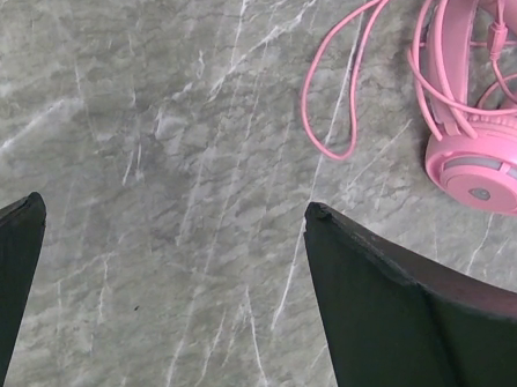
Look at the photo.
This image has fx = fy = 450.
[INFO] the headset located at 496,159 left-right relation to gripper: Right
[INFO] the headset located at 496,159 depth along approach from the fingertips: 138 millimetres
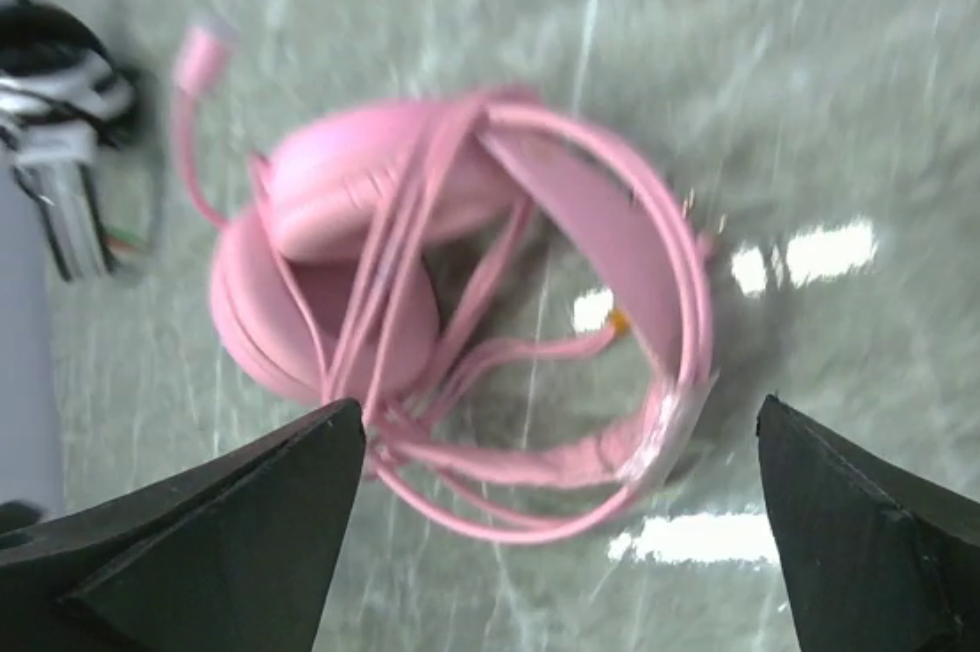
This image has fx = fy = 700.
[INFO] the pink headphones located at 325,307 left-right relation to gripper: Left
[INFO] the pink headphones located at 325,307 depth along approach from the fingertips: 109 millimetres
